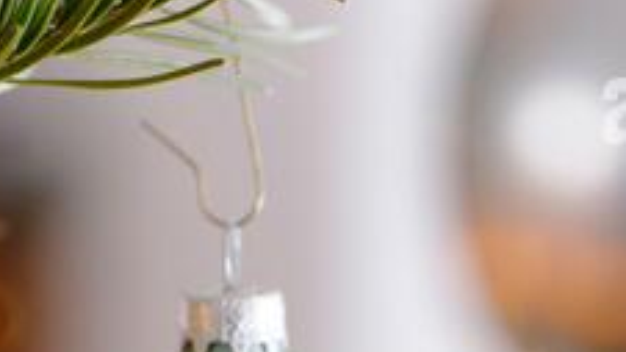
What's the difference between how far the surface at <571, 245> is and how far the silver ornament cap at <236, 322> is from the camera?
164 mm.

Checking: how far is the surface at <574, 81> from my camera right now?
512 mm.

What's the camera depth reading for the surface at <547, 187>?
520 mm.

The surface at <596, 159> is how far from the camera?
509 mm.

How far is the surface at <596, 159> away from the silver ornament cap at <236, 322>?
163 mm.

